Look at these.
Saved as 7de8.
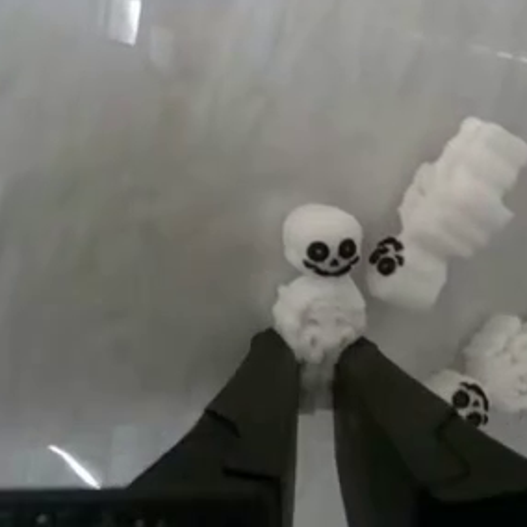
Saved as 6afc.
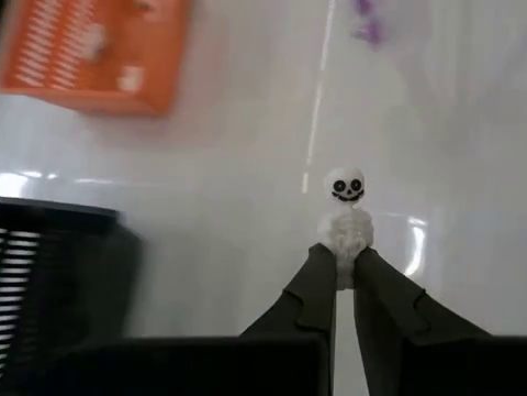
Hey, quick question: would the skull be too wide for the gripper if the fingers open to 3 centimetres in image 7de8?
no
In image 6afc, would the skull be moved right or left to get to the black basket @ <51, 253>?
left
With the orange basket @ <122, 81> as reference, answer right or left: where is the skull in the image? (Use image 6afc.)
right
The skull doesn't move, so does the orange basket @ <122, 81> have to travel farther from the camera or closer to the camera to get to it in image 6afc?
closer
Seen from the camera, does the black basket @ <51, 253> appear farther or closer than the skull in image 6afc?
farther
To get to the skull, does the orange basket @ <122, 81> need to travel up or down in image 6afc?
down
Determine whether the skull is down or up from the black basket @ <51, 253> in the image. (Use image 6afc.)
up
